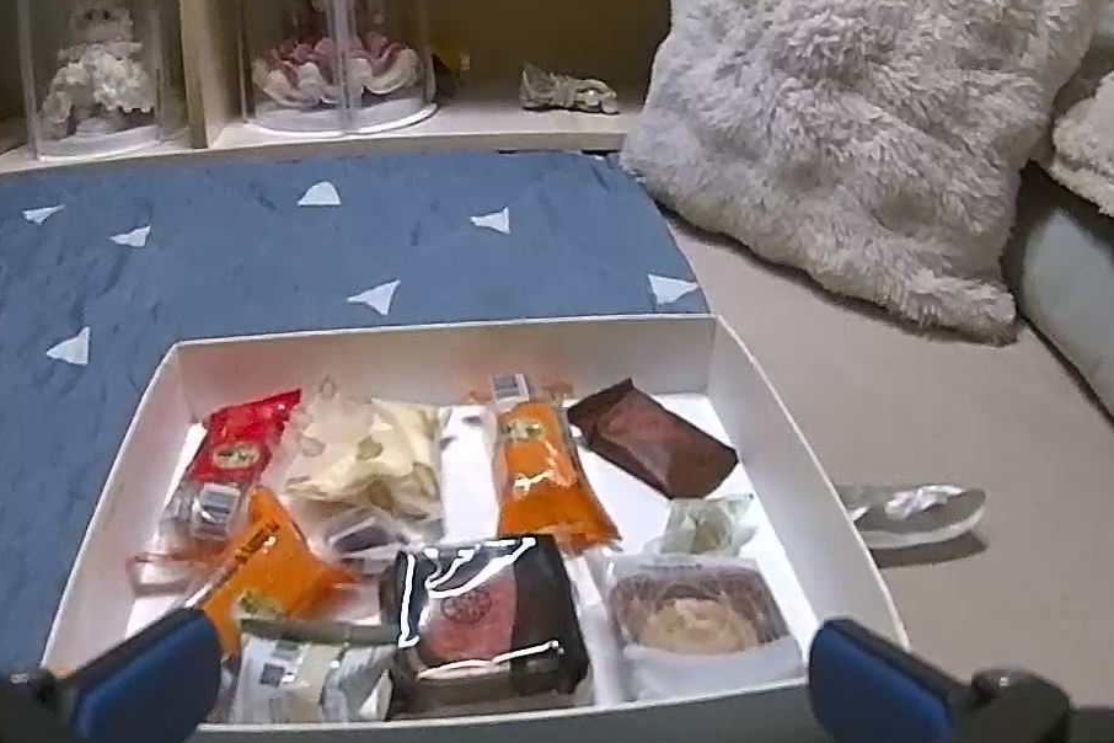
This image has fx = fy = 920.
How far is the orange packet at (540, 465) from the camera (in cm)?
43.4
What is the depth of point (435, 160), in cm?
79.3
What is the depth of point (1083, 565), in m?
0.44
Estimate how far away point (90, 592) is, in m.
0.34
